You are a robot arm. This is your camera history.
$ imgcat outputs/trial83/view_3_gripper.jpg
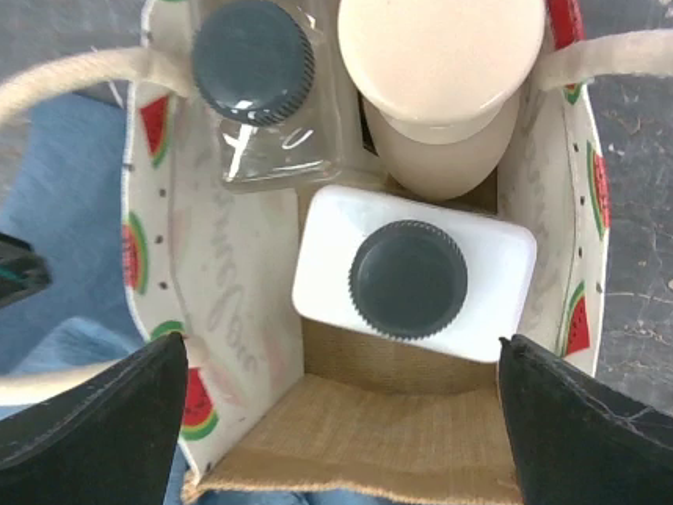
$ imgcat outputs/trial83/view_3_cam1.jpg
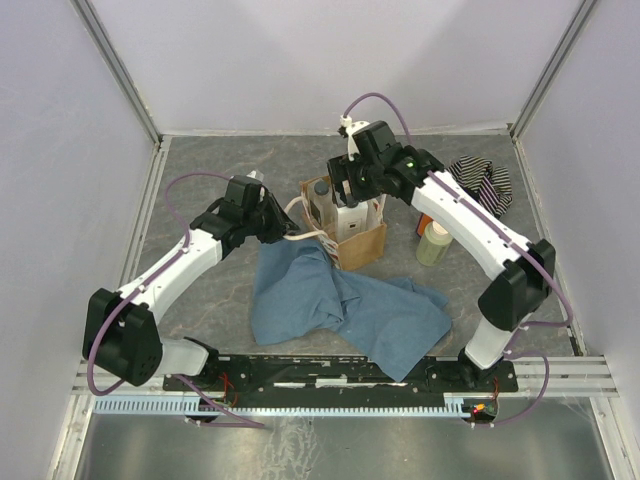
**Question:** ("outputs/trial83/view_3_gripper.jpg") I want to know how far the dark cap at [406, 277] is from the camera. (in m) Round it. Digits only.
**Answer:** 0.18

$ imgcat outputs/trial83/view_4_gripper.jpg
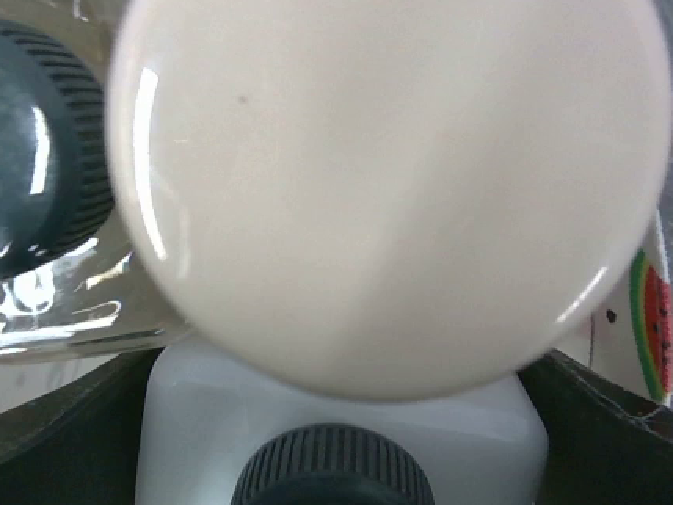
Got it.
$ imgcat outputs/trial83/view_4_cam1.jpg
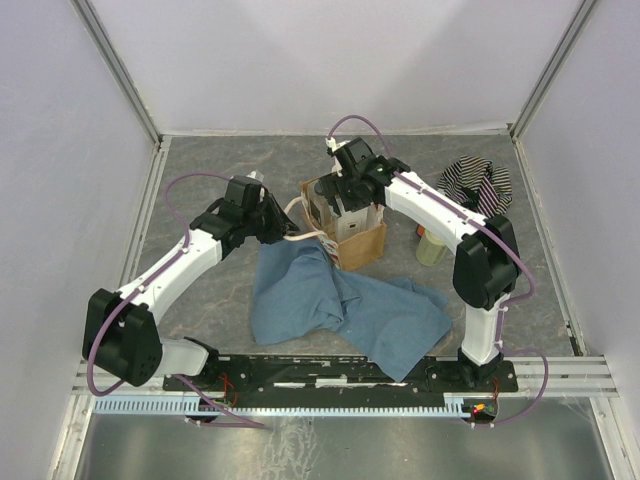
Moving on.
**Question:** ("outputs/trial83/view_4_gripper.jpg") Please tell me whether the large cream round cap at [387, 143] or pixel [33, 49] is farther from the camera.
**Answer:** pixel [33, 49]

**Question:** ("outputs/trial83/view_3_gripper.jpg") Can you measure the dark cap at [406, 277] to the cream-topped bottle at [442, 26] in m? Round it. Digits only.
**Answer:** 0.07

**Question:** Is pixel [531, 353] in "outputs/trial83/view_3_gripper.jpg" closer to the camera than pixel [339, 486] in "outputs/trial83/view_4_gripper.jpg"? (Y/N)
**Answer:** N

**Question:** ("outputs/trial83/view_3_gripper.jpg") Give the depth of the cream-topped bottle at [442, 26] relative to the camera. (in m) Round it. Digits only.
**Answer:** 0.14

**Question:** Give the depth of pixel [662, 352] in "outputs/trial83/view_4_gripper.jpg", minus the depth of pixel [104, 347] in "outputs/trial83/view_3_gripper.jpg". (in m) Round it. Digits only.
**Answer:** -0.20

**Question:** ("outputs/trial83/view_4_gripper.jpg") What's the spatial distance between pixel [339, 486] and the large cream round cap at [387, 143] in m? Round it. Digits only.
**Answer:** 0.06

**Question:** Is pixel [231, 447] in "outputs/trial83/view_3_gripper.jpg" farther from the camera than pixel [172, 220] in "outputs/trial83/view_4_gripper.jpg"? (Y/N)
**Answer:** Y

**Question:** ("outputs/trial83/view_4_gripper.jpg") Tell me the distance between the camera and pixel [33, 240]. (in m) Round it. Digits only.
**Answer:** 0.08

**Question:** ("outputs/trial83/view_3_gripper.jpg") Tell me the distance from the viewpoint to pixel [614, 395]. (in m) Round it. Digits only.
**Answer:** 0.10

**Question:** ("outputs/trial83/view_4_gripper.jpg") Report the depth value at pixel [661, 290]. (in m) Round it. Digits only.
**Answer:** 0.11

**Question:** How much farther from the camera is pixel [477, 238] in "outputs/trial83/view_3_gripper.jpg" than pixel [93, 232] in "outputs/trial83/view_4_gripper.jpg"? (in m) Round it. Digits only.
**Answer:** 0.10

